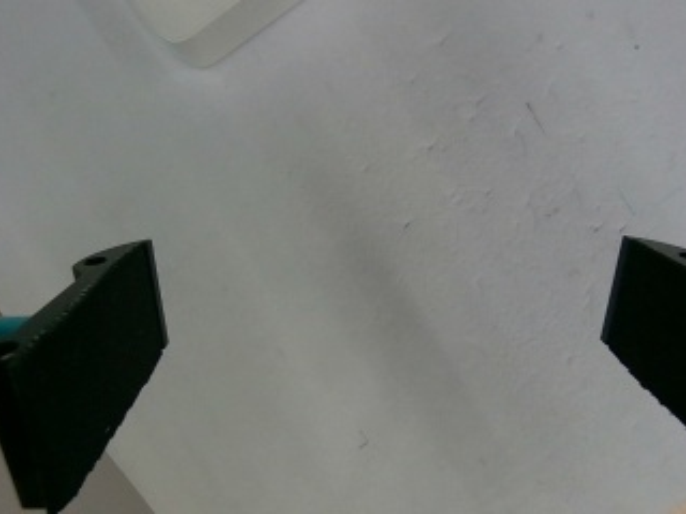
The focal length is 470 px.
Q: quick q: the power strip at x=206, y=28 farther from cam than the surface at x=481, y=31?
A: No.
